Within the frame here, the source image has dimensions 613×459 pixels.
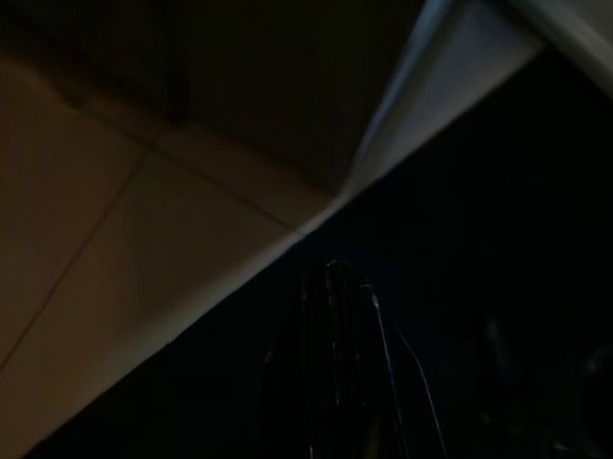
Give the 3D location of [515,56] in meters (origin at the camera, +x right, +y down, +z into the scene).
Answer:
(0.400, -0.331, 0.775)

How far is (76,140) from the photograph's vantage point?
76.3cm

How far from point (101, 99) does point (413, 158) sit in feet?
1.959

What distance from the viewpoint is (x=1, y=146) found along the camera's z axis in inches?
30.26

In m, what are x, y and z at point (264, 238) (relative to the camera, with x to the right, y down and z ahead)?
(-0.069, 0.016, 0.671)

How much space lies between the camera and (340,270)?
0.317ft

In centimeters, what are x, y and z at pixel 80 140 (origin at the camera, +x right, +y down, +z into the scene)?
(-43.1, -16.9, 76.2)

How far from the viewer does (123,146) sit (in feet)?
2.462

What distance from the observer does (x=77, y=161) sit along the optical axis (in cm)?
75.4

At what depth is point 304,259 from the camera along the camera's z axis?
2.178ft

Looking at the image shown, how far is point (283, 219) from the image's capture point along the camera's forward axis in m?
0.675

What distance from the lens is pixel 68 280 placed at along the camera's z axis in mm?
681

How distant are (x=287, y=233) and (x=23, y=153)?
1.786 feet

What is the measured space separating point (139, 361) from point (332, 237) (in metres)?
0.365

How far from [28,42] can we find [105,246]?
1.463 ft

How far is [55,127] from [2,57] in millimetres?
185

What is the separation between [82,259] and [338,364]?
0.735 metres

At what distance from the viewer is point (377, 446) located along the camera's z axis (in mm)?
62
